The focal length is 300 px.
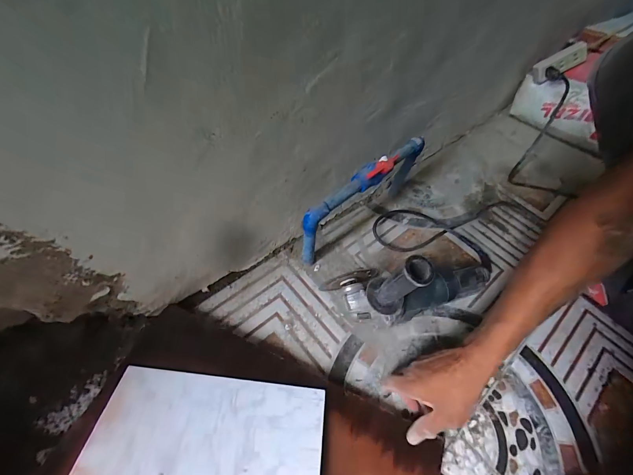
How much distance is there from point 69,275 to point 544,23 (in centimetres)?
101.4

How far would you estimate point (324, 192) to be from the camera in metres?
0.535

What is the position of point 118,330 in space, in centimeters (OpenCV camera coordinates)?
(-30.6, 14.4, 46.6)

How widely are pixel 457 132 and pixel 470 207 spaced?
0.247 m

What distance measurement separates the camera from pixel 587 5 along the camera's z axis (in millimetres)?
761

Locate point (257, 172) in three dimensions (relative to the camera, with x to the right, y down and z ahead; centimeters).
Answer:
(-7.9, -8.6, 40.3)

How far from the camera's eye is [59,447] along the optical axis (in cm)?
38.7

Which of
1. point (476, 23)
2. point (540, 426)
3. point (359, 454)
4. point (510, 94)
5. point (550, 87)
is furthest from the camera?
point (510, 94)

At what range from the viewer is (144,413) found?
38.5cm

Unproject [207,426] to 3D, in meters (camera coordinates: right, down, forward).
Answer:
(-0.136, 0.237, 0.379)

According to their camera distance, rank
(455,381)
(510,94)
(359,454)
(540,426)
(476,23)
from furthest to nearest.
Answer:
(510,94) → (476,23) → (540,426) → (359,454) → (455,381)

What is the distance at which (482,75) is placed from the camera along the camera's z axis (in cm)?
69.0

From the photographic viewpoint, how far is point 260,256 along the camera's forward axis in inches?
22.32

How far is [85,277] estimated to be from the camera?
339 mm

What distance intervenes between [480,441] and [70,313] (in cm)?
56.8

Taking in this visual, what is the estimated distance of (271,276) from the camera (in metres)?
0.548

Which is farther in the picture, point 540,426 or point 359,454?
point 540,426

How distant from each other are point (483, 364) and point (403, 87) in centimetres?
42.8

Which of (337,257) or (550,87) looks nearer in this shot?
(337,257)

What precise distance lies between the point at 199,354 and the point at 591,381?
2.013ft

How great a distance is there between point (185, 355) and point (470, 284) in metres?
0.459

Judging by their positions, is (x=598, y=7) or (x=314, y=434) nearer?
(x=314, y=434)

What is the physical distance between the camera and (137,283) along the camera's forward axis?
418mm
